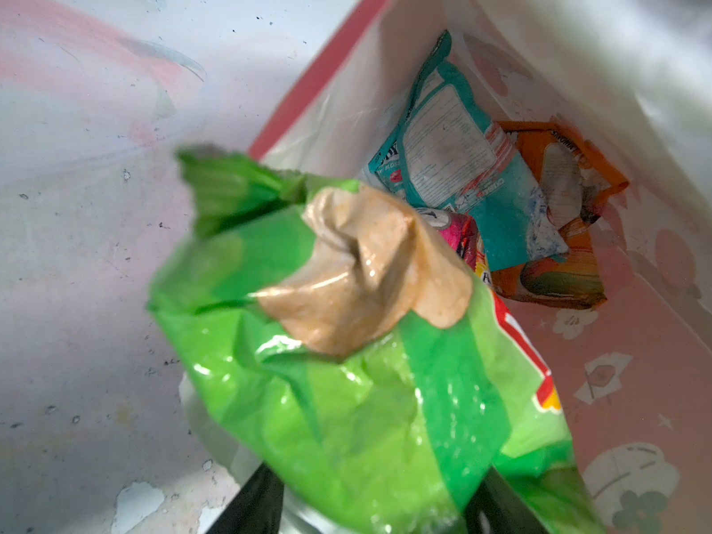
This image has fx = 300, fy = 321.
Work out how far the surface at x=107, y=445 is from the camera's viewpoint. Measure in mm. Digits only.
147
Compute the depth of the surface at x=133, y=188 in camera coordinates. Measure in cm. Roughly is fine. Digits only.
20
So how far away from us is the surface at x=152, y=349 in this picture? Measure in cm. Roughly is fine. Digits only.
17
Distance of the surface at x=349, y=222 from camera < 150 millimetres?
yep
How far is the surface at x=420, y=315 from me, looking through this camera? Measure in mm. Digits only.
67
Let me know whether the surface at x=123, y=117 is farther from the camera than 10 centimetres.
yep
